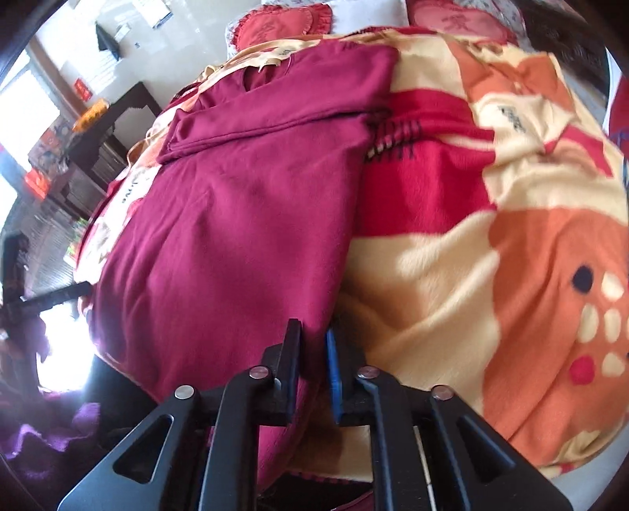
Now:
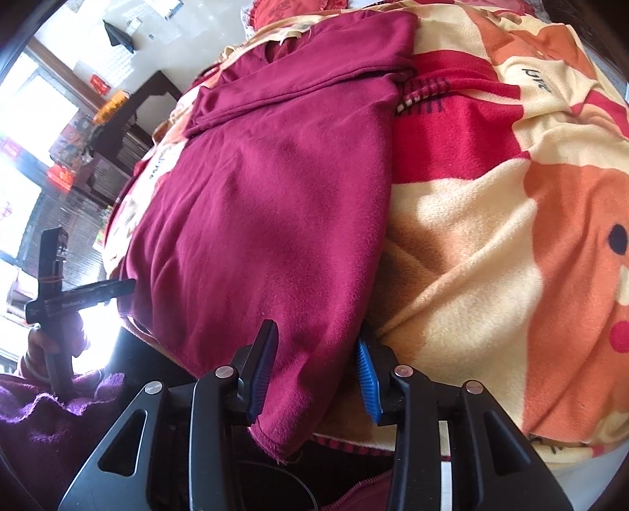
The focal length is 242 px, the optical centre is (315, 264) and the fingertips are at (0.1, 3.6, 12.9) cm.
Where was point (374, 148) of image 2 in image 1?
[339, 198]
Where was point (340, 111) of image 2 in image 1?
[311, 154]
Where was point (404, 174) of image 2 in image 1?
[369, 227]
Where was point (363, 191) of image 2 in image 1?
[324, 243]
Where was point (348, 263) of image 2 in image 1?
[307, 319]
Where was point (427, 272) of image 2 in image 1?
[388, 329]
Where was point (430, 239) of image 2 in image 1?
[392, 297]
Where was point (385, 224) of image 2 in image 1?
[340, 279]
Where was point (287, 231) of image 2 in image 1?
[253, 282]
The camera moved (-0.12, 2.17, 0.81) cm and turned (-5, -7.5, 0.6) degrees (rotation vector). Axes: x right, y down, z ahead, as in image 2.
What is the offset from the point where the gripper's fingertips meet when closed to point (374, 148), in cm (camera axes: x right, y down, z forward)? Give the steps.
Match in image 1: (339, 198)
Lens distortion: too large to triangulate
Depth ≈ 15.6 cm
Right of the camera ≈ 4.2 cm
Down from the camera ≈ -8.3 cm
Offset = (right, down, depth) - fingertips = (4.2, -8.3, 15.6) - (0.1, 3.6, 12.9) = (4.1, -11.9, 2.7) cm
Between the fingers? no
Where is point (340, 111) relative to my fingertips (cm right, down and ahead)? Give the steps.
Match in image 1: (311, 154)
Lens distortion: too large to triangulate
Depth ≈ 19.6 cm
Right of the camera ≈ 2.4 cm
Down from the camera ≈ -14.5 cm
Offset = (right, down, depth) - fingertips = (2.4, -14.5, 19.6) - (0.1, 3.6, 12.9) = (2.3, -18.1, 6.7) cm
Between the fingers? no
